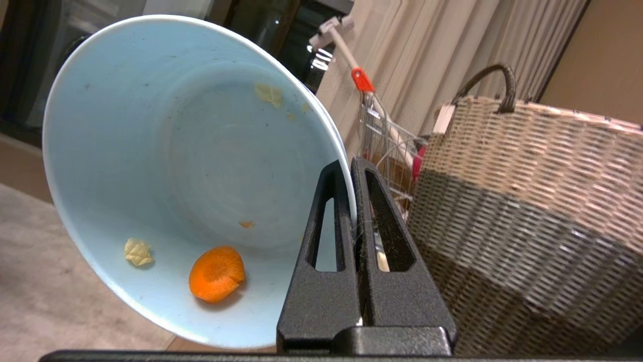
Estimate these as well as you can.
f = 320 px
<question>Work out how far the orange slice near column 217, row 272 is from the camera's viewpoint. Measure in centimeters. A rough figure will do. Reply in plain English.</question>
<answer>Relative to the camera, the orange slice near column 217, row 272 sits at a depth of 15cm.</answer>
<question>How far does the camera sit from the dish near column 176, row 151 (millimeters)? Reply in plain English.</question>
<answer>The distance between the lens and the dish near column 176, row 151 is 162mm.</answer>
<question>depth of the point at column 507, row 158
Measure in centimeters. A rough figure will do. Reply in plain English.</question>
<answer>The camera sees the point at column 507, row 158 at a depth of 49cm.</answer>
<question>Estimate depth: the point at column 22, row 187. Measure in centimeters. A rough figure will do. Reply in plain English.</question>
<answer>Along the camera's viewing axis, the point at column 22, row 187 is 132cm out.</answer>
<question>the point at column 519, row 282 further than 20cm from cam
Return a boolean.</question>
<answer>True</answer>
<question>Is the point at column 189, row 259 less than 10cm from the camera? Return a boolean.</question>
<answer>False</answer>
